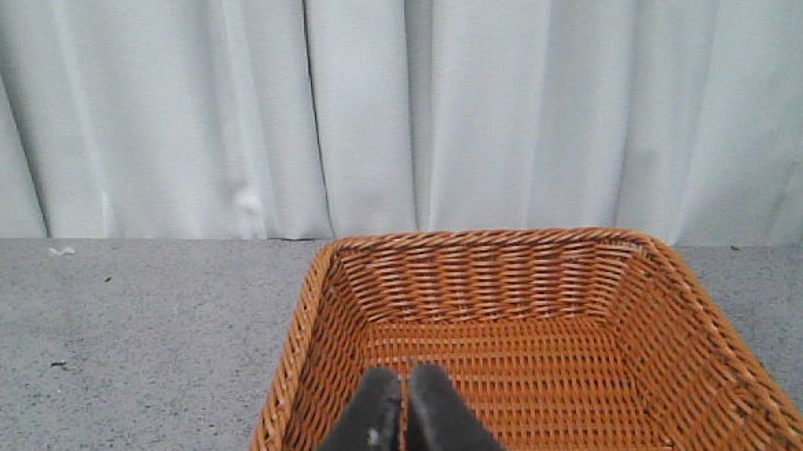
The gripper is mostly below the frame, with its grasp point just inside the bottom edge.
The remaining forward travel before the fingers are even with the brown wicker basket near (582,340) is thirty-one centimetres.
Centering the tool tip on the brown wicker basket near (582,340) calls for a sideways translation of thirteen centimetres to the right.
